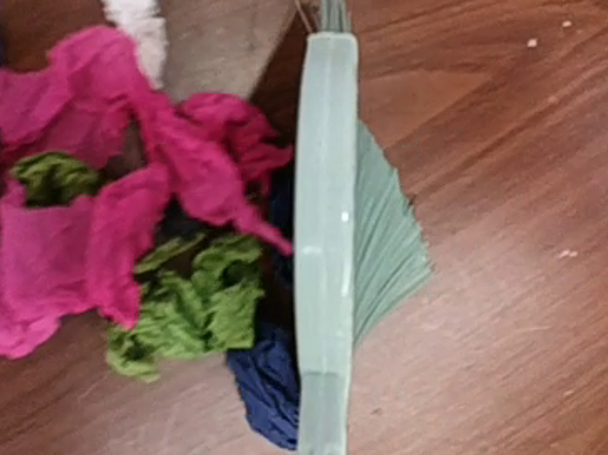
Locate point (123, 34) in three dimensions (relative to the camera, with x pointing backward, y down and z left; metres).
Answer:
(-0.159, -0.059, 0.055)

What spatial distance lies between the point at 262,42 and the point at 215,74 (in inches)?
0.77

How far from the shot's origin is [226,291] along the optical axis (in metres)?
0.172

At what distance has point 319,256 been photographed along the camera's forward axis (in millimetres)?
96

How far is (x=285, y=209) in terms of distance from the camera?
0.582 ft

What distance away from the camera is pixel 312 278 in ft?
0.318

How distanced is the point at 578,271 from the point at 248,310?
14.9cm

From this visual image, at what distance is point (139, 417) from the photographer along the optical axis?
19.2 cm

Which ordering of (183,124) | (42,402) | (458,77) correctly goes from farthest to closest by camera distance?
(458,77)
(42,402)
(183,124)

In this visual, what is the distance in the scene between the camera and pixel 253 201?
178 mm

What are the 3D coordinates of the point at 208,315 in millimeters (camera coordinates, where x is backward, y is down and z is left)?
(-173, 27, 30)

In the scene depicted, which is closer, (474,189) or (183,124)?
(183,124)

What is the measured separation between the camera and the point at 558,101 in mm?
216

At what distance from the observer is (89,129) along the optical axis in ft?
0.564

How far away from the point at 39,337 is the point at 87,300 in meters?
0.030

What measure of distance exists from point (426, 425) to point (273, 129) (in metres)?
0.135

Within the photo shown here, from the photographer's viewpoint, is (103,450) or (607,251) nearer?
(103,450)

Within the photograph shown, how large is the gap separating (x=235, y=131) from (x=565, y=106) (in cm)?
14.0

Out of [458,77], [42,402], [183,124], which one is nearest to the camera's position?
[183,124]

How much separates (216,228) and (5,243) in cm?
6.5

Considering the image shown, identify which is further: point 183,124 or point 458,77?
point 458,77

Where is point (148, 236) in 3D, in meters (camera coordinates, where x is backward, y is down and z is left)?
(-0.161, 0.003, 0.046)

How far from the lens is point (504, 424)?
9.11 inches
